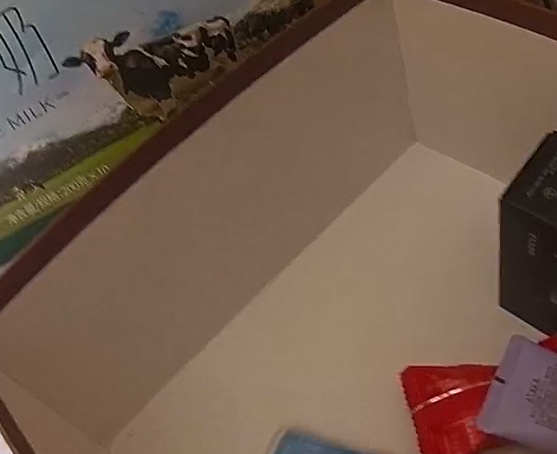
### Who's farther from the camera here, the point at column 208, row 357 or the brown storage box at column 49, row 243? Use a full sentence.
Comparing the point at column 208, row 357 with the brown storage box at column 49, row 243, the object at greater depth is the point at column 208, row 357.

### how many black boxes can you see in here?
there's one black box.

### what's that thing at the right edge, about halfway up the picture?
it's a black box with small pale printing on it.

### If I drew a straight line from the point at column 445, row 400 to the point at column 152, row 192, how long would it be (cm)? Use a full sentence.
The point at column 152, row 192 lies at a distance from the point at column 445, row 400 of about 13.9 centimetres.

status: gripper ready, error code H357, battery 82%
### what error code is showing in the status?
it's H357

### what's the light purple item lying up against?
it's overlapping a shiny red packet.

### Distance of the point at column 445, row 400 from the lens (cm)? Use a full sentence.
Relative to the camera, the point at column 445, row 400 sits at a depth of 22.8 centimetres.

